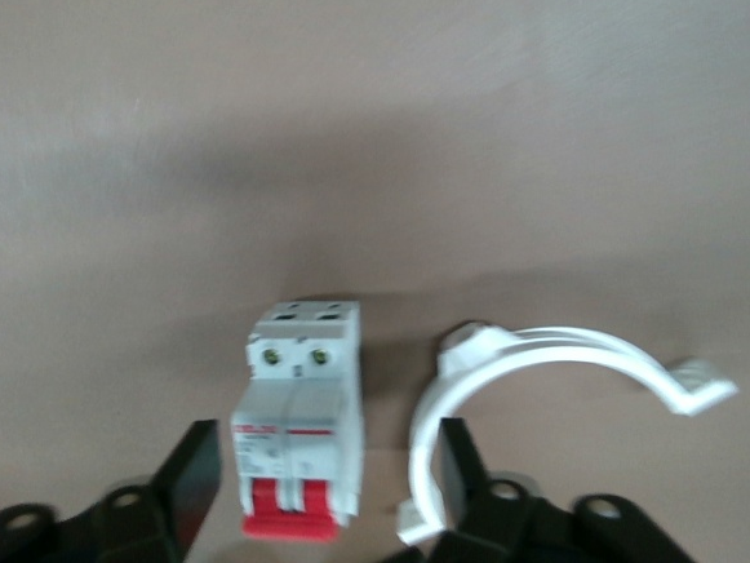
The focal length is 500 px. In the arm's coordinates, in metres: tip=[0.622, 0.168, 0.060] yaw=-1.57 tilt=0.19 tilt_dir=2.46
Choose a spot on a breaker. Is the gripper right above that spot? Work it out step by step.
Breaker: pixel (297, 439)
Going straight down, the gripper lands at: (329, 437)
Offset right in the image: about -0.010 m
Offset up in the image: about 0.000 m
Image right, in the arm's axes = (cos(yaw), sin(yaw)) = (cos(-1.57), sin(-1.57)) = (0.001, -1.000)
Image up, in the arm's axes = (-sin(yaw), cos(yaw)) = (1.000, 0.001)
Move = offset right * image right + offset up * image up = -0.010 * (0.001, -1.000) + 0.000 * (1.000, 0.001) = (0.000, 0.010) m
Goal = tip + move = (0.622, 0.168) + (0.000, 0.010) = (0.622, 0.178) m
Distance to move = sqrt(0.000^2 + 0.010^2) = 0.010 m
Lined up (within 0.02 m)? 0.010 < 0.02, so yes
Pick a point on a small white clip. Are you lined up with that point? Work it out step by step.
Small white clip: pixel (473, 355)
Going straight down, the gripper lands at: (329, 437)
Offset right in the image: about 0.051 m
Offset up in the image: about 0.008 m
Image right, in the arm's axes = (cos(yaw), sin(yaw)) = (cos(-1.57), sin(-1.57)) = (0.001, -1.000)
Image up, in the arm's axes = (-sin(yaw), cos(yaw)) = (1.000, 0.001)
Move = offset right * image right + offset up * image up = 0.051 * (0.001, -1.000) + 0.008 * (1.000, 0.001) = (0.008, -0.051) m
Goal = tip + move = (0.622, 0.168) + (0.008, -0.051) = (0.630, 0.117) m
Distance to move = sqrt(0.008^2 + (-0.051)^2) = 0.052 m
Lined up (within 0.02 m)? 0.052 >= 0.02, so no
